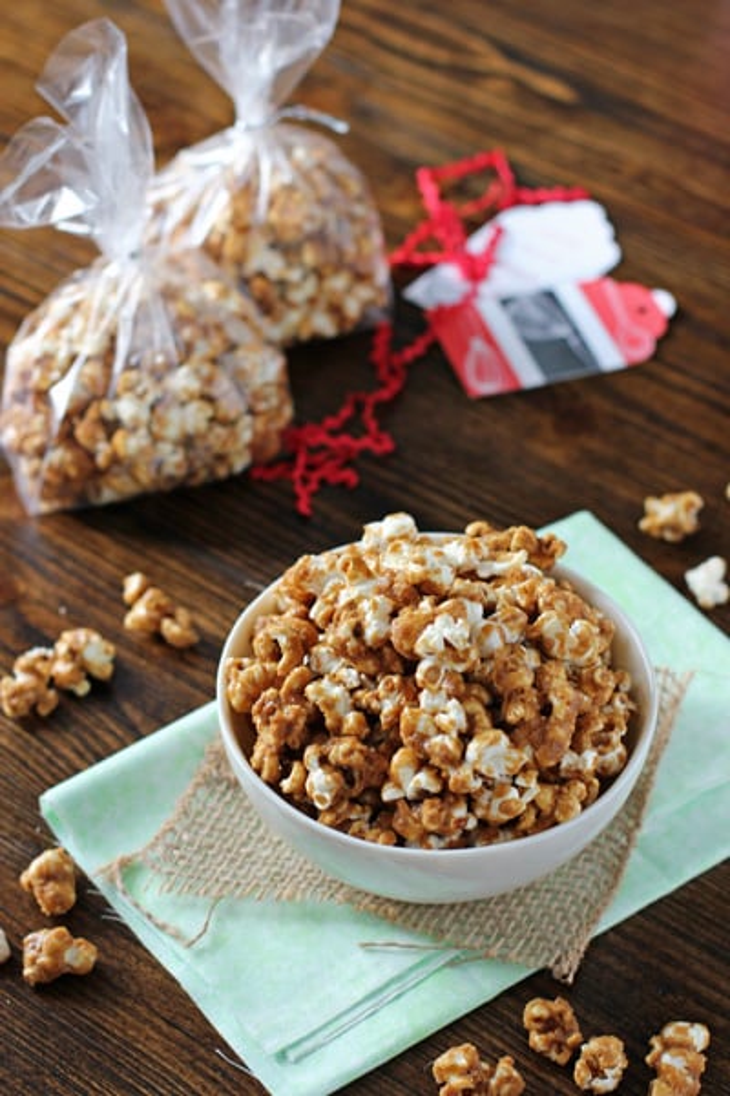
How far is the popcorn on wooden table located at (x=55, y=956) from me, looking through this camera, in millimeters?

759 millimeters

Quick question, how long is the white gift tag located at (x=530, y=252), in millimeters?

95 millimeters

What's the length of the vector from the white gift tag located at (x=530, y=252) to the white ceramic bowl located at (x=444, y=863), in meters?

0.404 meters

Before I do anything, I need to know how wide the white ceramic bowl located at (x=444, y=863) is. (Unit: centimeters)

11.6 centimeters

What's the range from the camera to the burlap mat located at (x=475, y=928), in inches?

30.5 inches

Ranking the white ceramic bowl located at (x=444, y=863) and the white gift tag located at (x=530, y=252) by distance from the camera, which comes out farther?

the white gift tag

